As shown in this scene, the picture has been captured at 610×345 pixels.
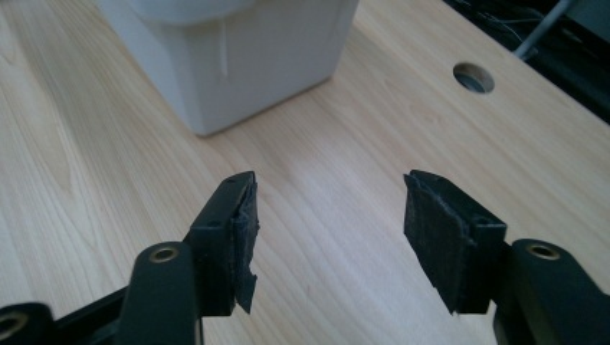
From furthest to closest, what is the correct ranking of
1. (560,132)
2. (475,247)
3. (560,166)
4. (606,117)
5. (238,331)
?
(606,117)
(560,132)
(560,166)
(238,331)
(475,247)

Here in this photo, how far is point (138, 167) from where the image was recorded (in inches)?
9.32

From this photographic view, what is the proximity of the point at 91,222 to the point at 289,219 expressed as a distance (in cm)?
13.7

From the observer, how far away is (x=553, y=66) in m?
1.426

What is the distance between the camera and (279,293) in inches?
8.19

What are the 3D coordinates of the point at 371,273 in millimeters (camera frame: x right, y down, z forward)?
(49, 72, 224)

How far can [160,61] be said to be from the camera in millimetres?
206

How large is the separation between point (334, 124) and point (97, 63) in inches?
8.75

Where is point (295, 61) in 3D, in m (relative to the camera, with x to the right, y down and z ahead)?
(-0.006, -0.091, 0.252)

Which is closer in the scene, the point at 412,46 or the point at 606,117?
the point at 412,46

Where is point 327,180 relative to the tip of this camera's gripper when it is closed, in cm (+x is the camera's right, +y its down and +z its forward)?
(1.0, -0.3, 14.3)

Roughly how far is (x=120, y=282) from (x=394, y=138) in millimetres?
242

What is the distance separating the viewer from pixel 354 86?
31.2cm

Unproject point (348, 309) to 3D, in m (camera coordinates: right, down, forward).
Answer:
(0.031, 0.092, 0.210)

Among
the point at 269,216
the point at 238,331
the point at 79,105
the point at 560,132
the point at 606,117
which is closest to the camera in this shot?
the point at 238,331

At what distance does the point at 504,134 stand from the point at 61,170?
389 mm

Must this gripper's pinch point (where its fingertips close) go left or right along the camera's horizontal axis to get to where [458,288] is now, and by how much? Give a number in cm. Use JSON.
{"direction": "right", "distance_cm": 2.7}

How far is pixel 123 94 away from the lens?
268mm

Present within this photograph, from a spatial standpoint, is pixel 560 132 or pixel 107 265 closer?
pixel 107 265

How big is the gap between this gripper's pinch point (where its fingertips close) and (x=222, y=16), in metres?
0.126

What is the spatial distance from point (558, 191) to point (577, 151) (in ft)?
0.214

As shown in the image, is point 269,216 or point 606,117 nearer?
point 269,216

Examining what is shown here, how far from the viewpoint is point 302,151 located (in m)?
0.266

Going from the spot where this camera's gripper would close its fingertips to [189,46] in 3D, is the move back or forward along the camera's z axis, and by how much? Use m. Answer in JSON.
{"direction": "forward", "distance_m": 0.067}

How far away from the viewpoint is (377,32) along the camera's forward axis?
0.361 meters

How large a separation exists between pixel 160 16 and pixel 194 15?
1.7cm

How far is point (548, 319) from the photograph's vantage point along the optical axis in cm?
5.0
